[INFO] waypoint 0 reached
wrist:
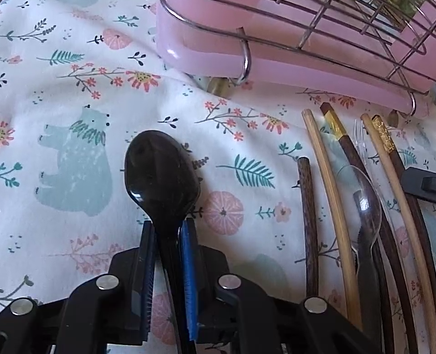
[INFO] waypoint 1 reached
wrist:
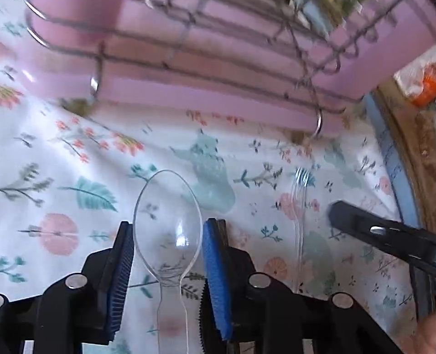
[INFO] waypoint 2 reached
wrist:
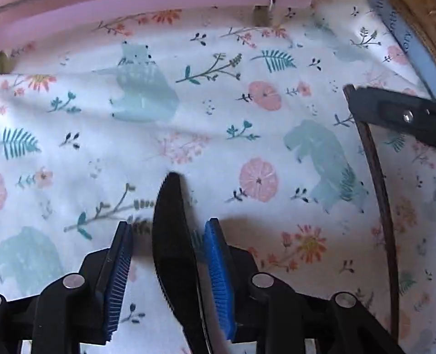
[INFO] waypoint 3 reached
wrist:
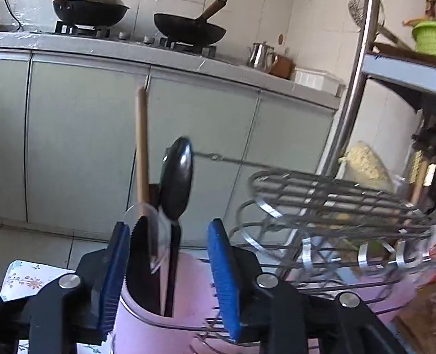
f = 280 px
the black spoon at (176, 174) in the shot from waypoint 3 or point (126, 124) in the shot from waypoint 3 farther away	point (126, 124) in the shot from waypoint 3
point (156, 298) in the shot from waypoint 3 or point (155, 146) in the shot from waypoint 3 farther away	point (155, 146) in the shot from waypoint 3
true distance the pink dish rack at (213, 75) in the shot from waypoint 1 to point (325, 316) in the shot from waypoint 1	15.1 cm
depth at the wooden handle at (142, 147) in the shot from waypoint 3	16.1 cm
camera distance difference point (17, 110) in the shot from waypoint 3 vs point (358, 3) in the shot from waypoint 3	23.1 cm
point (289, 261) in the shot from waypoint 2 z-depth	13.4 cm
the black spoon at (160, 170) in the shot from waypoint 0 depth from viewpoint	12.2 cm
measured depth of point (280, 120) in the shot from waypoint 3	103.9 cm
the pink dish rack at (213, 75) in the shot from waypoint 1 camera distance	17.3 cm
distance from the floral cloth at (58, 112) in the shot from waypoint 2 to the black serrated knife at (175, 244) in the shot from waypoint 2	9.0 cm
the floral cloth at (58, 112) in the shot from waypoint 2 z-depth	12.6 cm
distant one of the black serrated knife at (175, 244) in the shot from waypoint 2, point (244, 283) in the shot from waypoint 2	the black serrated knife at (175, 244) in the shot from waypoint 2
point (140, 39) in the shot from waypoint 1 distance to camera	13.4 cm
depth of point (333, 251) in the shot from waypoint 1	21.9 cm
